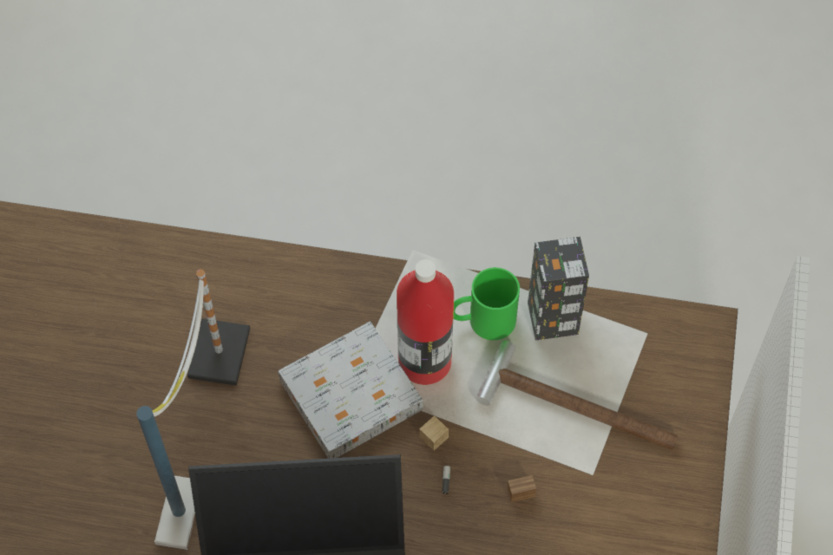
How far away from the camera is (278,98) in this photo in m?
3.734

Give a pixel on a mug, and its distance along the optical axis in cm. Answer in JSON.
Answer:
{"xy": [492, 303], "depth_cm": 278.7}

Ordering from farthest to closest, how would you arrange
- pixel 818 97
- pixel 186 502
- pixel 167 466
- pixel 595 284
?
pixel 818 97
pixel 595 284
pixel 186 502
pixel 167 466

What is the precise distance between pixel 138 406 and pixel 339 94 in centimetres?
123.9

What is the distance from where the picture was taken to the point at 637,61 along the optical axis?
3781 mm

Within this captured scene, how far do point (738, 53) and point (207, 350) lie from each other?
5.355 feet

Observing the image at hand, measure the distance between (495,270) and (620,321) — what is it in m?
0.239

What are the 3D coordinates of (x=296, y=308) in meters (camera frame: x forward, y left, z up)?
(2.789, 0.201, -0.051)

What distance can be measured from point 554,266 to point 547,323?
0.146 m

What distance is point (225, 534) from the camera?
99.73 inches

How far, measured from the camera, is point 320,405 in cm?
265.9

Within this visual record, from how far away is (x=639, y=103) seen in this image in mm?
3725

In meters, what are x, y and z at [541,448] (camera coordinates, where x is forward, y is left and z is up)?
(2.665, -0.200, -0.273)

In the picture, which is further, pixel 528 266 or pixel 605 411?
pixel 528 266

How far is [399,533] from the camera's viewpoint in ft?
8.375

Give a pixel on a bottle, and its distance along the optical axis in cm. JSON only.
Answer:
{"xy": [425, 323], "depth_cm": 253.0}

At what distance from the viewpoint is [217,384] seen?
2721 mm

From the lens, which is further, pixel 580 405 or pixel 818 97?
pixel 818 97

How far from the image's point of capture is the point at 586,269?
8.497ft
